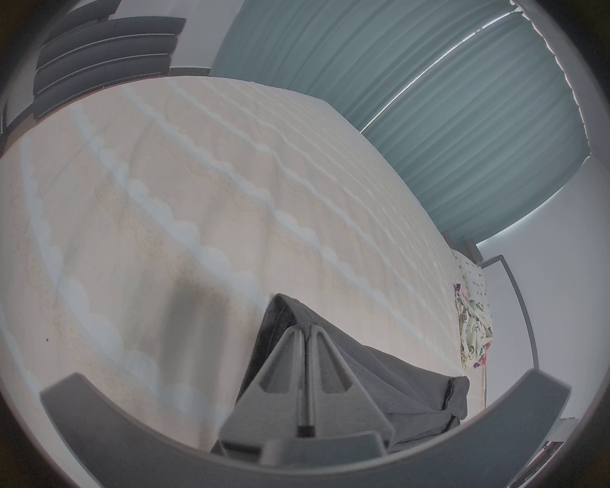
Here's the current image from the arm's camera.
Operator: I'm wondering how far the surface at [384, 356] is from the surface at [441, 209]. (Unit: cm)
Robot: 180.2
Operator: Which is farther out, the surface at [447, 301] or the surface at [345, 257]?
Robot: surface at [447, 301]
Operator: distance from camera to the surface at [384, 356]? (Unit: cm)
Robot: 14.5
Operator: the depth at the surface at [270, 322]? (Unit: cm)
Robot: 10.3
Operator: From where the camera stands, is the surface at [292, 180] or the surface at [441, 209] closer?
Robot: surface at [292, 180]
